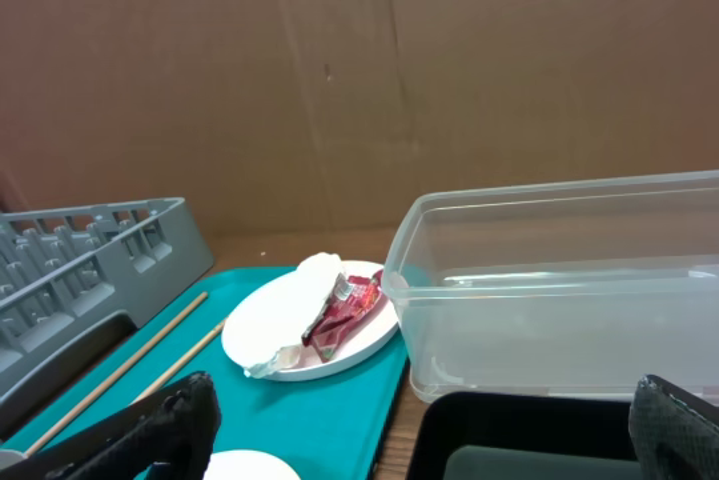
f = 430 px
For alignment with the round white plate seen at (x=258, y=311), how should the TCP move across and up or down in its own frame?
173 mm left; 186 mm down
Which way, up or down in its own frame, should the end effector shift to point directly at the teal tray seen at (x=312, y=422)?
down
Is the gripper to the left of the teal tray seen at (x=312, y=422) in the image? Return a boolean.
false
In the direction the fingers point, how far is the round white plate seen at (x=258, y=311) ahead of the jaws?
approx. 307 mm
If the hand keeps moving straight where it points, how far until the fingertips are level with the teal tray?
approx. 172 mm
